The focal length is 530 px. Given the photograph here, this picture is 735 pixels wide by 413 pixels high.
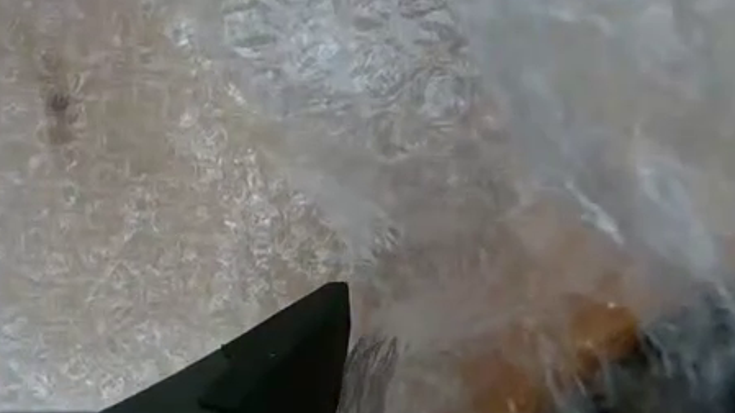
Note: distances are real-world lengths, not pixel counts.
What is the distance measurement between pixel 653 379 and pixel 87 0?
15.8 cm

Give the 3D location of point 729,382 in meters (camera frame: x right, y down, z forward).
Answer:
(0.045, 0.022, 0.061)

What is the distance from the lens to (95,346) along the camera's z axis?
0.144m

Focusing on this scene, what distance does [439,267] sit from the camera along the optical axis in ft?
0.445

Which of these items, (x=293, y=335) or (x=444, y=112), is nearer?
(x=293, y=335)

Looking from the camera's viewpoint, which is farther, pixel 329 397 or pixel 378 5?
pixel 378 5

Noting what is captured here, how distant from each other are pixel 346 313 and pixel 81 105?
0.095m

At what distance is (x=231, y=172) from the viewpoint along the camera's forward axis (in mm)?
142

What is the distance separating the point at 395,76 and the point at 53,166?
0.091 meters

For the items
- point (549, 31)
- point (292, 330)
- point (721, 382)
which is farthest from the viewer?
point (549, 31)

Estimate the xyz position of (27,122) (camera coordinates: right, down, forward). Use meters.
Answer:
(-0.087, -0.022, 0.147)

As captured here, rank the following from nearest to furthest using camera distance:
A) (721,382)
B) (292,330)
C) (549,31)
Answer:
(721,382) < (292,330) < (549,31)

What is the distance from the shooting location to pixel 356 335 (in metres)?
0.136

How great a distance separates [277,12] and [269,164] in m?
0.040

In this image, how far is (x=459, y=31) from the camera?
0.449ft

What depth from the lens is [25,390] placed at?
5.72 inches

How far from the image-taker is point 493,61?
13.7cm

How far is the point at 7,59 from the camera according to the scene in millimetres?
148

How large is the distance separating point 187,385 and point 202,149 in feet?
0.284

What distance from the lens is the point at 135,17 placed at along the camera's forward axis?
0.477 feet

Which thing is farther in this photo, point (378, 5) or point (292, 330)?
point (378, 5)

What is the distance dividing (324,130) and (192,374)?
8.1 centimetres

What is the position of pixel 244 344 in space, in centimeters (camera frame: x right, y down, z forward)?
(-1.7, 2.0, 7.8)
